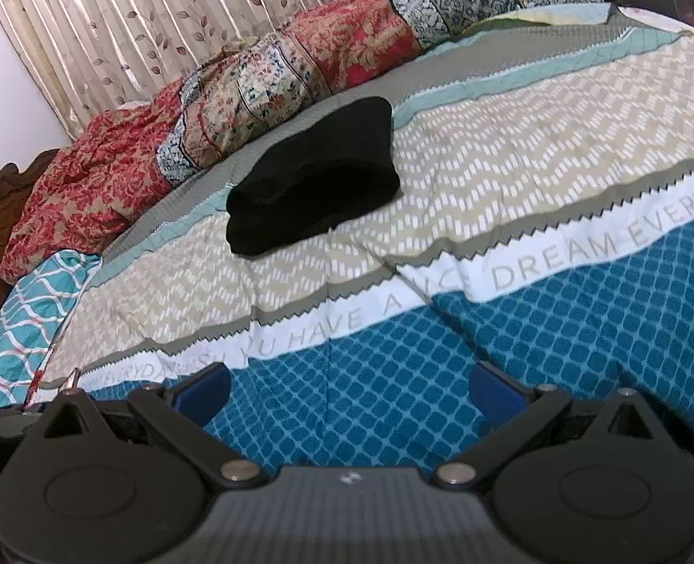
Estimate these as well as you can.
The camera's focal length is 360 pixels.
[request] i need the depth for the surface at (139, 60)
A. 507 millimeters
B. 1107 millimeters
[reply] B
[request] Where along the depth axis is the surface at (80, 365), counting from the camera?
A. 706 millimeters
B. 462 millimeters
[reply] B
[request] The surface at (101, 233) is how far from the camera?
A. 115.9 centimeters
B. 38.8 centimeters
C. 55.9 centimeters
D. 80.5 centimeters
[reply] D
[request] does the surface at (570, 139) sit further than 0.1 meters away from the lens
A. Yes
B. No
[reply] A
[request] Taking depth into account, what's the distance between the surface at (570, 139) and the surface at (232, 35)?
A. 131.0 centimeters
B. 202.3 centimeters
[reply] A
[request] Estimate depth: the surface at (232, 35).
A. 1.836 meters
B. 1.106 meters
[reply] B
